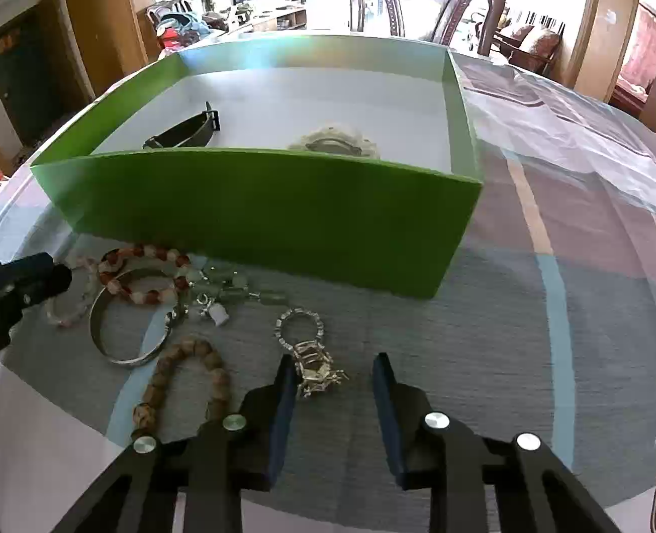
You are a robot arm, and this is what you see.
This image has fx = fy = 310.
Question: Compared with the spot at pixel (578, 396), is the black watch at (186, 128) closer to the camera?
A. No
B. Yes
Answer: A

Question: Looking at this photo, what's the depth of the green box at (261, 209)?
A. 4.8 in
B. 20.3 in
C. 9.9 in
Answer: A

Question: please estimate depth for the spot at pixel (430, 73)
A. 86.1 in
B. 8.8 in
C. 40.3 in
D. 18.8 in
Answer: B

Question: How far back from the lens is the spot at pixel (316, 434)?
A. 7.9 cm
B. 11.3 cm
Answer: B

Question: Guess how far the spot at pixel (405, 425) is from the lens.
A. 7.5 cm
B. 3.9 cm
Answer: A

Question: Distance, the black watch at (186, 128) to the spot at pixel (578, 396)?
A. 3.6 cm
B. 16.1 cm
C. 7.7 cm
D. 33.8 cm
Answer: D

